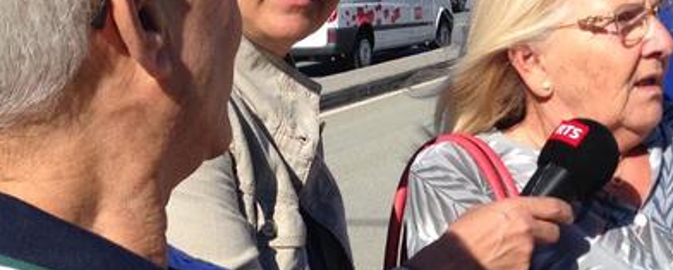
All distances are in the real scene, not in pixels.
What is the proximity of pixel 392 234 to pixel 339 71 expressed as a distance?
21.6 meters

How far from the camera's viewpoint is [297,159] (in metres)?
2.21

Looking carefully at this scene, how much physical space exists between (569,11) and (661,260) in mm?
488

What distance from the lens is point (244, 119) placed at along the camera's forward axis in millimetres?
2123

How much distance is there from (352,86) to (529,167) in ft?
52.9

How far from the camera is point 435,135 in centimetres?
307

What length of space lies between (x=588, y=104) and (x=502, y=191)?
0.99ft

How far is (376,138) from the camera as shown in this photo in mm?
14693

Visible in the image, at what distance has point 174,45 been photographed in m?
1.43

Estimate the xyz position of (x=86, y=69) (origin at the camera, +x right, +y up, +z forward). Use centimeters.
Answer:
(-23, 6, 136)

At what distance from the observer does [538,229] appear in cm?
224

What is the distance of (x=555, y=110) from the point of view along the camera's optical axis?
8.90 ft

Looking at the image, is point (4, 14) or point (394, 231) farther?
point (394, 231)

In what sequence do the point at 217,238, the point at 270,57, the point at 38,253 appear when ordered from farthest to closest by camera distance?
the point at 270,57
the point at 217,238
the point at 38,253

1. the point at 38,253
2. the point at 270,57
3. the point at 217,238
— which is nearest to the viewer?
the point at 38,253

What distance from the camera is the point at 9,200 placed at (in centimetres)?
132

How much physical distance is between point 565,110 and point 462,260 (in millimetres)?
598

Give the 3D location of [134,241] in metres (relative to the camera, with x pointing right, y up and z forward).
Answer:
(-0.19, -0.10, 1.43)

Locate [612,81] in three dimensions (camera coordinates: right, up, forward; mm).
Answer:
(498, 96, 2660)

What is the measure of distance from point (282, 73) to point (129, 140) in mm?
911

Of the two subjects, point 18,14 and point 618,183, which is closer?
point 18,14

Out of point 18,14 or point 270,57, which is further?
point 270,57

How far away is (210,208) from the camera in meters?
1.94
